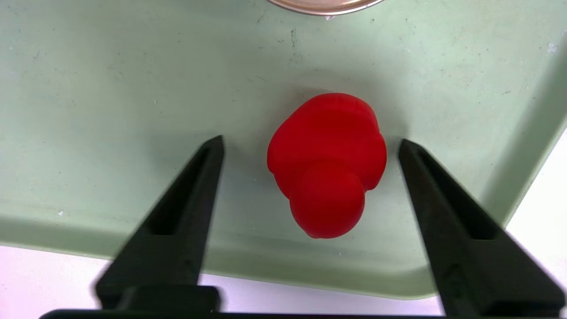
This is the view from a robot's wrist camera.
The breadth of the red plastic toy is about 4 cm.
